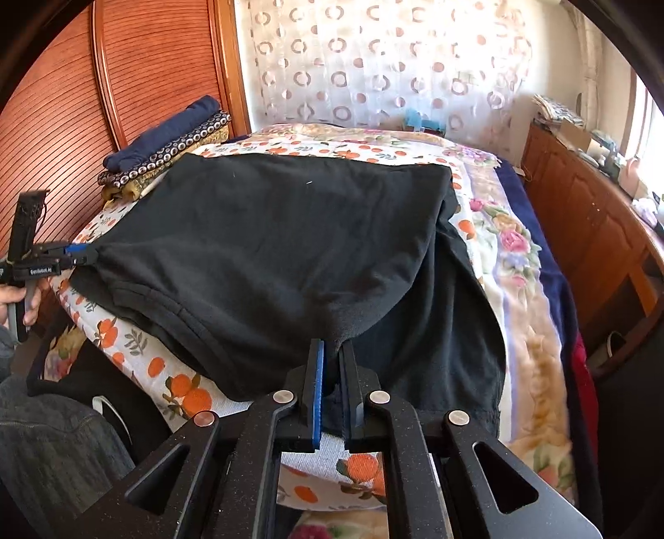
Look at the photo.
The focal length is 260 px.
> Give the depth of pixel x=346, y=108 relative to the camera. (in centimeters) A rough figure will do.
about 173cm
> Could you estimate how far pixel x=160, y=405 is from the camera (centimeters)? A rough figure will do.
about 16cm
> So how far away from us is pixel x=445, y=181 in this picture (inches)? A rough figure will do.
about 11in
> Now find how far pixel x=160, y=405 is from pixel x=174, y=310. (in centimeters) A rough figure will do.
about 8cm
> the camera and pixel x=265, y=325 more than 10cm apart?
yes
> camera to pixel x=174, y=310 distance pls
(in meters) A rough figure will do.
about 0.19m
